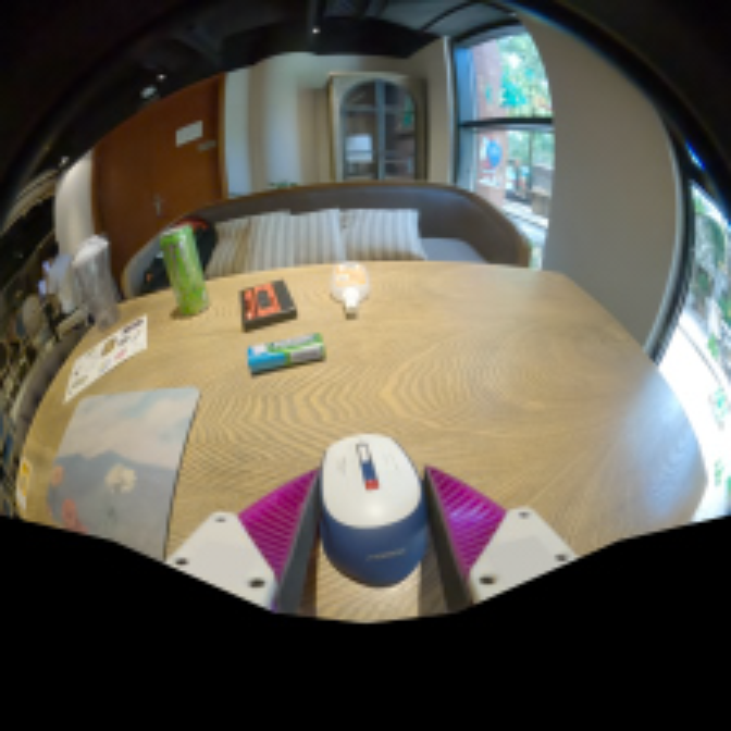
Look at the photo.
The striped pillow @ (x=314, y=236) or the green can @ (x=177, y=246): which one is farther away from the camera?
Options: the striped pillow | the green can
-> the striped pillow
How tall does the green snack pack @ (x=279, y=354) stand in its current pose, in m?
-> 0.022 meters
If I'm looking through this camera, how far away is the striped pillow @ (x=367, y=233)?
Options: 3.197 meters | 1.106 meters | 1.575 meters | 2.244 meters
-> 1.106 meters
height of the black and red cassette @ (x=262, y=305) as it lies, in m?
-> 0.017 meters
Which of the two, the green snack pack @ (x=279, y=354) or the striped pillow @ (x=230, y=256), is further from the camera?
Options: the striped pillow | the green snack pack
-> the striped pillow
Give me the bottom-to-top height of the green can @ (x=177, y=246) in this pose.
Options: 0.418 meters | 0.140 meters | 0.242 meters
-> 0.140 meters
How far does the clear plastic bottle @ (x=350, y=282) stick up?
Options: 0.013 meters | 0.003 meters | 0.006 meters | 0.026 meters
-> 0.026 meters
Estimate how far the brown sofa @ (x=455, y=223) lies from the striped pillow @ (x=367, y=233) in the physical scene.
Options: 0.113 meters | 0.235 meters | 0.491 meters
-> 0.491 meters
